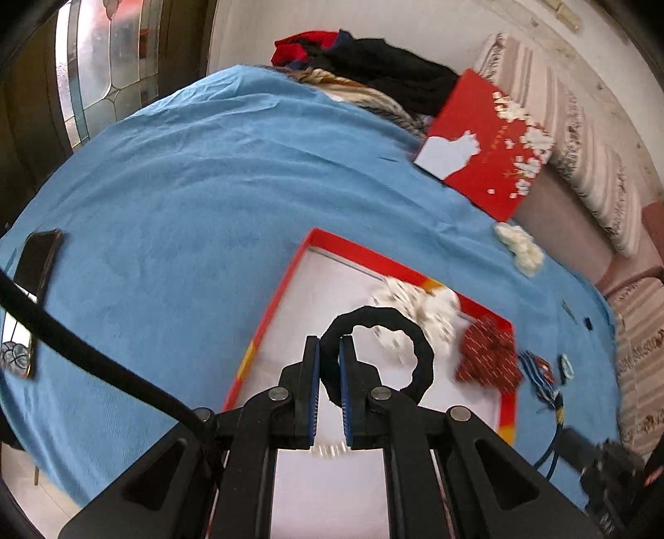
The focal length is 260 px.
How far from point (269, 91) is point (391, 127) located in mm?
253

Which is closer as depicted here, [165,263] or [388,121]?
[165,263]

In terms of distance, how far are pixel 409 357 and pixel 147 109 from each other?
553mm

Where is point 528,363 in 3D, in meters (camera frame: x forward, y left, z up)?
(0.262, -0.278, -0.120)

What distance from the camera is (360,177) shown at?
0.332 m

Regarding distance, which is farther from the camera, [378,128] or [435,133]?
[378,128]

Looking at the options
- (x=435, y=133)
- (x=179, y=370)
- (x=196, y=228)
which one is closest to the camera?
(x=179, y=370)

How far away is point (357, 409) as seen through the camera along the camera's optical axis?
0.072m

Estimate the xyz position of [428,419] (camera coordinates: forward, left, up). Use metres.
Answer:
(0.067, -0.031, -0.045)

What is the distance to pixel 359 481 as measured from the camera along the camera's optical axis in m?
0.144

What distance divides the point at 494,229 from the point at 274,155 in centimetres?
40.0

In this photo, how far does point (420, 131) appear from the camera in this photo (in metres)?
0.474

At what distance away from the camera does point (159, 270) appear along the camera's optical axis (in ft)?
0.609

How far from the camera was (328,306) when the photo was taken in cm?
21.8

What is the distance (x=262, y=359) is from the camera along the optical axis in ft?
0.580

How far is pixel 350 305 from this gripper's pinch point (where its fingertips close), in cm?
9.6

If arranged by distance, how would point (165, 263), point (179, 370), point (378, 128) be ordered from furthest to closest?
point (378, 128)
point (165, 263)
point (179, 370)

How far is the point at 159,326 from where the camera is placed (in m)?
0.164

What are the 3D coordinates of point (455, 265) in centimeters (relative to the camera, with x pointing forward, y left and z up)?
(30.5, -16.4, 1.5)

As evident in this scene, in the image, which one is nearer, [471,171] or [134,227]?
[134,227]

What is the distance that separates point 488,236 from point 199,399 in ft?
1.518

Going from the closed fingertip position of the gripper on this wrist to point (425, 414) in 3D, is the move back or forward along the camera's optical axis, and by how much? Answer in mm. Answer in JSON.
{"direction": "back", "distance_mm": 62}

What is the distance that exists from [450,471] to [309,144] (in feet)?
1.302

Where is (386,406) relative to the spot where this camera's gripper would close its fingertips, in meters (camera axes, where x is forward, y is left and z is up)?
(-0.062, -0.017, -0.004)

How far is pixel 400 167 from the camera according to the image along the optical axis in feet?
1.290

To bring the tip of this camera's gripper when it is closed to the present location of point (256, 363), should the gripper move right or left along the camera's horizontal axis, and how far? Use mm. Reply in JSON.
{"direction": "left", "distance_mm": 53}

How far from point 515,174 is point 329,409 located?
0.508 meters
